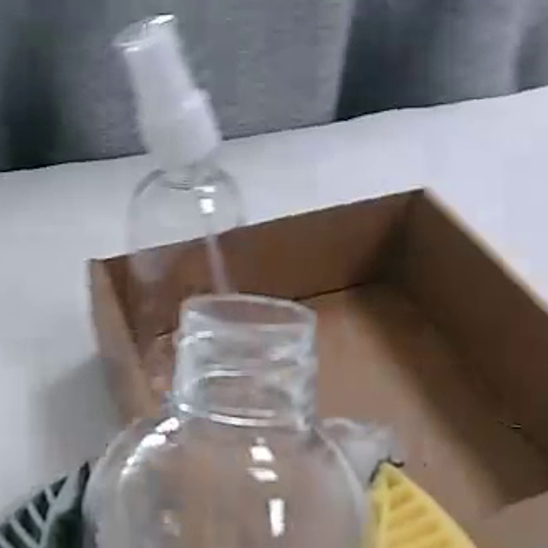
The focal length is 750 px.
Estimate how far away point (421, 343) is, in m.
0.384
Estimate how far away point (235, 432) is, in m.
0.112
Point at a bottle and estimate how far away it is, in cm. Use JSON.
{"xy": [222, 512], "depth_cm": 10.8}
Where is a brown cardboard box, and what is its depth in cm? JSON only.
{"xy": [517, 429], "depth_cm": 34.2}
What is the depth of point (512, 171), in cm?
48.3
